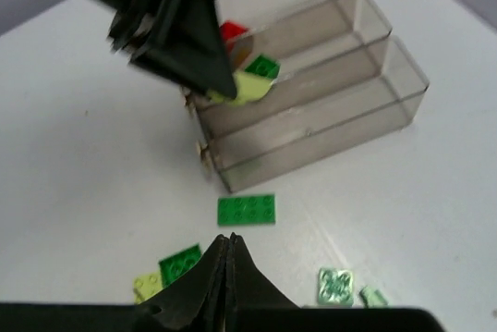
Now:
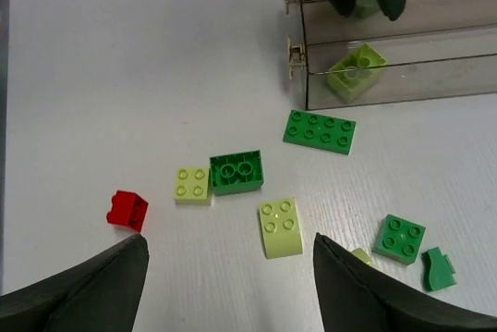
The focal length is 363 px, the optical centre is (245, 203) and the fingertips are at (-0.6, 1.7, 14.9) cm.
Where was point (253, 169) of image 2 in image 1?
[197, 261]
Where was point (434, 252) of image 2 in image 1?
[366, 290]
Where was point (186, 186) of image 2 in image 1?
[143, 293]
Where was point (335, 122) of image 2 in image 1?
[257, 199]
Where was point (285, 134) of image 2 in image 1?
[219, 220]
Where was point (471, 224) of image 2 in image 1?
[391, 255]
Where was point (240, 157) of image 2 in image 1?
[184, 254]
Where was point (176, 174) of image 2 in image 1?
[133, 284]
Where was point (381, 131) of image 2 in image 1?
[297, 195]
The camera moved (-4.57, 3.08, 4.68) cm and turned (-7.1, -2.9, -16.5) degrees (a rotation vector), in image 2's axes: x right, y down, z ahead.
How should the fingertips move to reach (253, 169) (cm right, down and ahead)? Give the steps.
Match in image 1: (197, 261)
Lens distortion: small
Corrected for the turn = (197, 261) rotated by (7.1, 2.9, 16.5) degrees = (208, 203)
Parallax in x = 208 - 253 = -45 px
Pixels from centre = 208 - 245 = -37 px
Depth = (focal length * move right - pixels from centre * move ahead) / parallax = (363 * (-4.57) - (-37) * 4.68) / (-45) = (-1658.91 - (-173.16)) / (-45) = -1485.75 / (-45) = 33.0 cm
Right of the camera = (x - centre x) * depth / focal length = (253 - 245) * 33.0 / 363 = 0.7 cm
Down from the camera = (y - centre y) * depth / focal length = (169 - 203) * 33.0 / 363 = -3.1 cm
Offset = (right, down, depth) - fingertips = (0.7, -3.1, 33.0) - (-0.6, 1.7, 14.9) = (1.3, -4.8, 18.1) cm
Is that point where the fingertips would close? no
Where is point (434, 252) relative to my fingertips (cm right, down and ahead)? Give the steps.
Match in image 1: (366, 290)
Lens distortion: small
Corrected for the turn = (366, 290) rotated by (7.1, 2.9, 16.5) degrees = (360, 278)
Parallax in x = 360 - 434 = -74 px
Pixels from centre = 360 - 245 = 115 px
Depth = (focal length * move right - pixels from centre * move ahead) / parallax = (363 * (-4.57) - 115 * 4.68) / (-74) = (-1658.91 - 538.2) / (-74) = -2197.11 / (-74) = 29.7 cm
Right of the camera ≈ 15.7 cm
Down from the camera ≈ 4.0 cm
Offset = (right, down, depth) - fingertips = (15.7, 4.0, 29.7) - (-0.6, 1.7, 14.9) = (16.3, 2.3, 14.8) cm
Is that point where the fingertips would close? no
